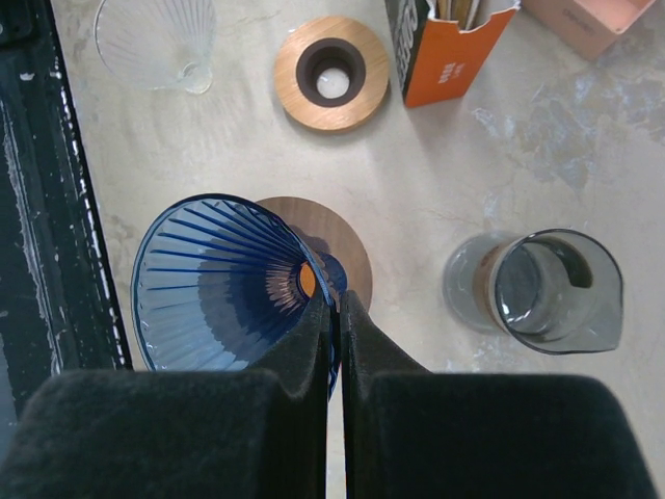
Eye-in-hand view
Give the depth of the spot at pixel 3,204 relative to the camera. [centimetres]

38.9

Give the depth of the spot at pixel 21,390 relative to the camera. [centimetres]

38.2

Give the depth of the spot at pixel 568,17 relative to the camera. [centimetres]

33.6

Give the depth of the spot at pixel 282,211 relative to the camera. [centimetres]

23.2

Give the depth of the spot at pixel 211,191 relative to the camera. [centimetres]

38.4

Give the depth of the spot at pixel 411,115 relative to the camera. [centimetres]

36.9

